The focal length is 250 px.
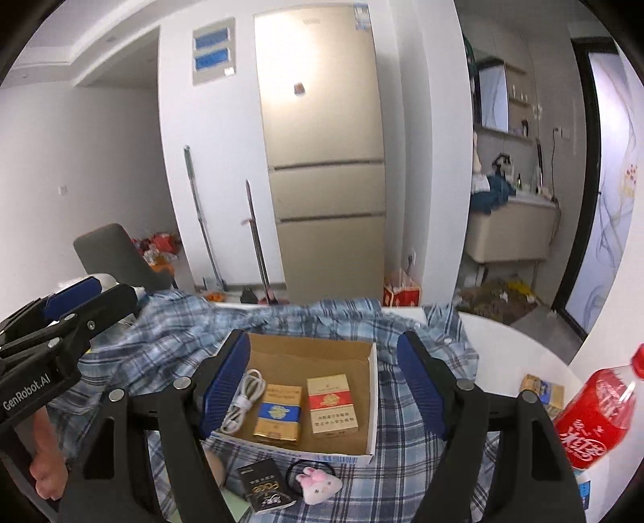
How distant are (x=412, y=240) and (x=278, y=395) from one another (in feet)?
4.640

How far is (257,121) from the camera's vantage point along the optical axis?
52.48 inches

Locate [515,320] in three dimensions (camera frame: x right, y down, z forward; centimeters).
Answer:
(136.4, 36.4, 131.7)

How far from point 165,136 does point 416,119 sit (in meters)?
1.688

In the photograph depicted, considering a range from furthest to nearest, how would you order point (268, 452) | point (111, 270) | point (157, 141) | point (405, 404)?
point (157, 141) > point (111, 270) > point (405, 404) > point (268, 452)

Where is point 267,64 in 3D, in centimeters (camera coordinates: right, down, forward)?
(-23.3, -88.6, 78.0)

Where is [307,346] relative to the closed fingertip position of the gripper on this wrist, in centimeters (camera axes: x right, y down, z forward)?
(-2.3, 8.7, 25.1)

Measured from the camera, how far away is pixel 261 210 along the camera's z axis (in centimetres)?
162.4

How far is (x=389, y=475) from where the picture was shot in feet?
0.670

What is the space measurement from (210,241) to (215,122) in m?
0.886

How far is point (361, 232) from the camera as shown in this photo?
114.9 cm

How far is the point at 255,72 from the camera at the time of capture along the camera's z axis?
1162 mm

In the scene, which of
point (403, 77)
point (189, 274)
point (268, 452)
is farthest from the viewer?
point (189, 274)

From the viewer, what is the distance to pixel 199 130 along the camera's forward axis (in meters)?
1.350

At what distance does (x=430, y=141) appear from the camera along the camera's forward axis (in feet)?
3.350

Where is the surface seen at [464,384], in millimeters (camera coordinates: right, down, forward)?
(52, 42, 72)

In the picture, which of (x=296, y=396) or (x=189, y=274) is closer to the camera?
(x=296, y=396)

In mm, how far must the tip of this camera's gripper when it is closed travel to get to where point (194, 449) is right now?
90

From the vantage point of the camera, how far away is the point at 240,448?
0.245 meters

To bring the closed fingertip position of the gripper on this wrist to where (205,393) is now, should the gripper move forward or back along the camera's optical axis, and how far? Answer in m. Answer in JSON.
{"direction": "back", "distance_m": 0.059}

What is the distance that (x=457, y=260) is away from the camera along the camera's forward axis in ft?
4.225

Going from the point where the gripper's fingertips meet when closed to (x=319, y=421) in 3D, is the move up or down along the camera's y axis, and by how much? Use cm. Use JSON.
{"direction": "down", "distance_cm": 15.2}

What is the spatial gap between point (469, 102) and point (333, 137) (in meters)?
0.740

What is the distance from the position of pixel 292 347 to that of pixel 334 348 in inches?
2.72

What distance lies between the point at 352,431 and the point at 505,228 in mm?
1419

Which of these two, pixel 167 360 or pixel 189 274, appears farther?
pixel 189 274

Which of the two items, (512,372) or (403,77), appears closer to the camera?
(512,372)
